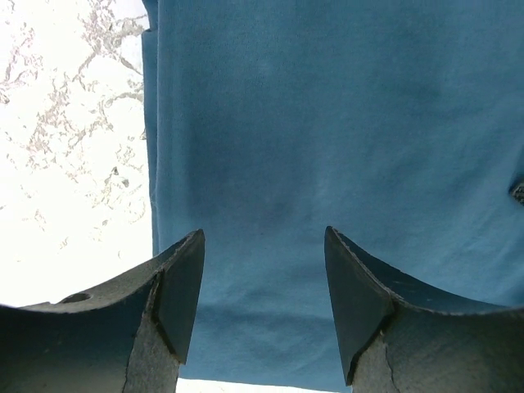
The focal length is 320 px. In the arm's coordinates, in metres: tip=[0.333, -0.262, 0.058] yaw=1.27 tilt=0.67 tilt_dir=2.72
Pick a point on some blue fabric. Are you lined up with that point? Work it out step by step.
Blue fabric: pixel (364, 118)
Spot straight below the gripper: (260, 226)
Gap right in the picture ≈ 0.047 m
Gap up in the picture ≈ 0.053 m
Picture right, in the arm's axes = (cos(yaw), sin(yaw)) = (cos(1.27), sin(1.27)) = (0.296, 0.955)
Picture up, in the arm's axes = (-sin(yaw), cos(yaw)) = (-0.955, 0.296)
Move = gap right * picture right + gap up * picture up = 0.047 * (0.296, 0.955) + 0.053 * (-0.955, 0.296) = (-0.037, 0.061) m
Goal = tip + move = (0.333, -0.262) + (-0.037, 0.061) = (0.296, -0.201) m
Length of the move = sqrt((-0.037)^2 + 0.061^2) = 0.071 m
Lined up (within 0.02 m)? 0.071 >= 0.02, so no
